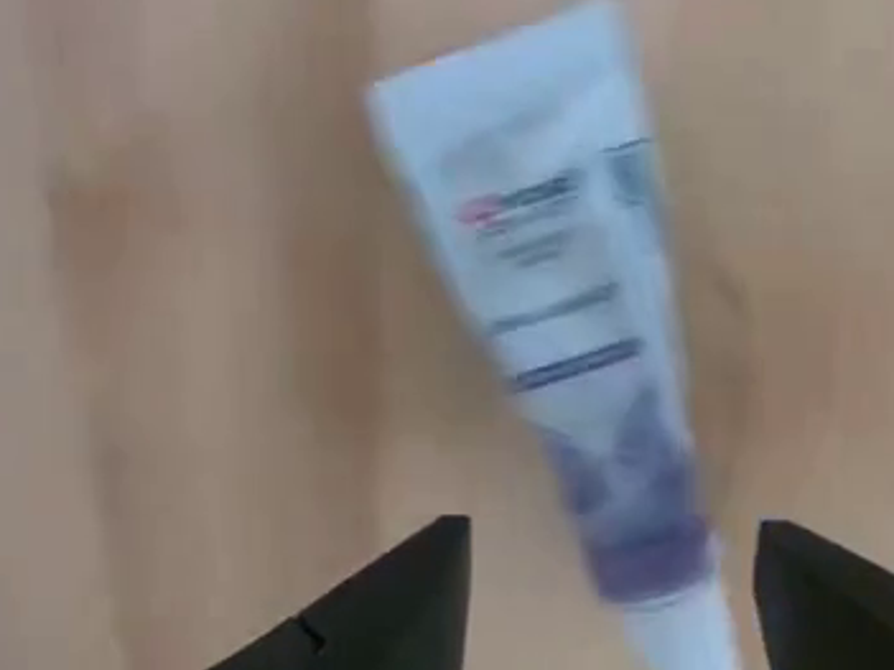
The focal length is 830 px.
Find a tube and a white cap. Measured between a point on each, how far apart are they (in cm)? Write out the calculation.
Tube: pixel (510, 123), depth ≈ 11.8 cm
White cap: pixel (678, 627), depth ≈ 12.2 cm
Offset across the image ≈ 7.7 cm
Depth offset = 12.2 - 11.8 = 0.4 cm
Total distance = sqrt(offset across the image^2 + depth offset^2) = sqrt(7.7^2 + 0.4^2) = 7.7 cm
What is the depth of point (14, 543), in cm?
14.4
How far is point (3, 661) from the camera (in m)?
0.151
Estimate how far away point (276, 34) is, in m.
0.119
